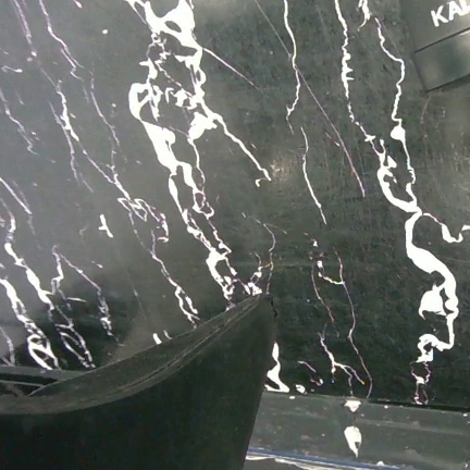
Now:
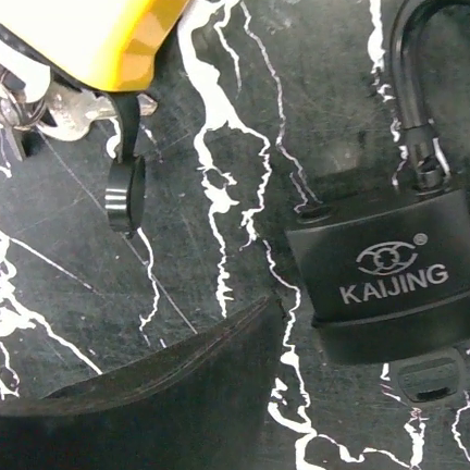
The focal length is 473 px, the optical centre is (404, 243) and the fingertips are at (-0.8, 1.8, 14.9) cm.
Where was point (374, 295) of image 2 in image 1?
[457, 13]
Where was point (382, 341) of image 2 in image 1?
[465, 54]
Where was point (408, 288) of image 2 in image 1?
out of view
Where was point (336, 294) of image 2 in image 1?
[428, 19]
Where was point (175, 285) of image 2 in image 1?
[311, 72]
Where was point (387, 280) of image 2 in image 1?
out of view
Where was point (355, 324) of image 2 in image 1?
[443, 42]
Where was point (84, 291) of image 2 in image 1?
[249, 88]
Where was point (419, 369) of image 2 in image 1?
out of view
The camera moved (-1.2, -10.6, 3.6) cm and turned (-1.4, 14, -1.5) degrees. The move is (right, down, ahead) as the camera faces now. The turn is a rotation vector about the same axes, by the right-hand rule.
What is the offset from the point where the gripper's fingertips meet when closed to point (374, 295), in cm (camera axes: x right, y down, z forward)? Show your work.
In image 1: (457, 13)
Lens distortion: small
Corrected for the turn = (457, 13) rotated by (1.4, -14, 1.5) degrees = (347, -2)
Disparity in y = -2 − 295 = -297 px
Pixels from centre = -2 − 243 = -245 px
Depth = (focal length × move down − pixels from centre × move ahead) / disparity = (473 × (-10.6) − (-245) × 3.6) / (-297) = (-5013.8 − (-882)) / (-297) = -4131.8 / (-297) = 13.9 cm
Right of the camera = (x − centre x) × depth / focal length = (374 − 404) × 13.9 / 473 = -0.9 cm
Down from the camera = (y − centre y) × depth / focal length = (295 − 243) × 13.9 / 473 = 1.5 cm
Offset = (right, down, depth) − fingertips = (-0.9, 1.5, 13.9) − (-0.8, 1.8, 14.9) = (-0.1, -0.3, -1.0) cm
Would closing now pinch that exact spot? yes
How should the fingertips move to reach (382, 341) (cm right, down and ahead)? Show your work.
In image 1: (465, 54)
Lens distortion: small
Corrected for the turn = (465, 54) rotated by (1.4, -14, 1.5) degrees = (354, 41)
Disparity in y = 41 − 341 = -300 px
Pixels from centre = 41 − 243 = -202 px
Depth = (focal length × move down − pixels from centre × move ahead) / disparity = (473 × (-10.6) − (-202) × 3.6) / (-300) = (-5013.8 − (-727.2)) / (-300) = -4286.6 / (-300) = 14.3 cm
Right of the camera = (x − centre x) × depth / focal length = (382 − 404) × 14.3 / 473 = -0.7 cm
Down from the camera = (y − centre y) × depth / focal length = (341 − 243) × 14.3 / 473 = 3.0 cm
Offset = (right, down, depth) − fingertips = (-0.7, 3.0, 14.3) − (-0.8, 1.8, 14.9) = (0.1, 1.2, -0.6) cm
Would closing now pinch that exact spot? yes
